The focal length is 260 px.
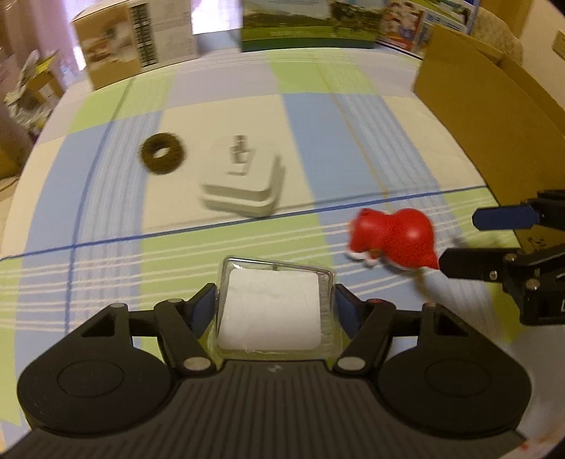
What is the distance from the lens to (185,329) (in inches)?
3.02

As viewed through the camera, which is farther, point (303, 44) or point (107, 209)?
point (303, 44)

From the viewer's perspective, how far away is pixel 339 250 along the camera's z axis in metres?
0.20

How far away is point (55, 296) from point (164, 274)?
0.11 meters

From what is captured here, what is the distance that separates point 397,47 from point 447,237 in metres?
0.47

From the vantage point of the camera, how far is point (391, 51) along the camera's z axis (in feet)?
1.41

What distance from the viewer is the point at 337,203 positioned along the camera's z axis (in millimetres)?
223

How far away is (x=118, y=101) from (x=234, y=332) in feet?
1.12

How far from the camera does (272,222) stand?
21.0 cm

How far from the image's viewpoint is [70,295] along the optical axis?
0.540ft

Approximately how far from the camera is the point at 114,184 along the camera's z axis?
222 mm

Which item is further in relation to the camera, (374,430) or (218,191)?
(218,191)

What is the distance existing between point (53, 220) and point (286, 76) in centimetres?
34.2

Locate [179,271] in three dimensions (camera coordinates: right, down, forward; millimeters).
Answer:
(-71, 35, 185)

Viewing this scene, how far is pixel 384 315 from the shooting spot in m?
0.09

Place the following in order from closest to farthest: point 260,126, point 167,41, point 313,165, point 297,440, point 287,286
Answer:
point 297,440, point 287,286, point 313,165, point 260,126, point 167,41

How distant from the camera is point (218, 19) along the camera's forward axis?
1.502ft

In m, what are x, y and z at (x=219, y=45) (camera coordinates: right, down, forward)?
(-0.099, -0.317, 0.381)

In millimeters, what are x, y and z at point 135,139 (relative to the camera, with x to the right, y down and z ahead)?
(-155, -94, 252)

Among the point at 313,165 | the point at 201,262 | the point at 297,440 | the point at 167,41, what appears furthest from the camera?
the point at 167,41

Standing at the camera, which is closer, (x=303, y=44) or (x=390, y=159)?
(x=390, y=159)

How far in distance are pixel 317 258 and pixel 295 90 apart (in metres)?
0.23

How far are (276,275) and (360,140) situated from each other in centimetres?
19.1
